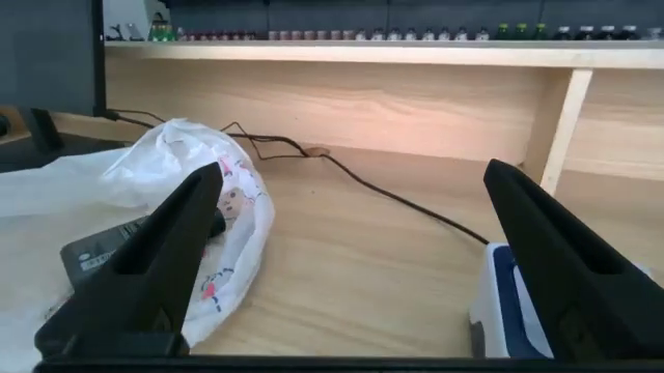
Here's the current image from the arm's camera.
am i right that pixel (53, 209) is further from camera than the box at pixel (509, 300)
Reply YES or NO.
YES
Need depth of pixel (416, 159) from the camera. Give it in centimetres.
Pixel (416, 159) lies at roughly 52.7 centimetres from the camera.
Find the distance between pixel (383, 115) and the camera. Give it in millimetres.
Pixel (383, 115) is at a depth of 545 millimetres.
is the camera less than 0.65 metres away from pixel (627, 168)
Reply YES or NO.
YES
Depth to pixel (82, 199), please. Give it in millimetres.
Looking through the camera, pixel (82, 199) is about 352 millimetres away.
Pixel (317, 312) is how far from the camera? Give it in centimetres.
Seen from the camera, pixel (317, 312) lies at a depth of 26.8 centimetres.
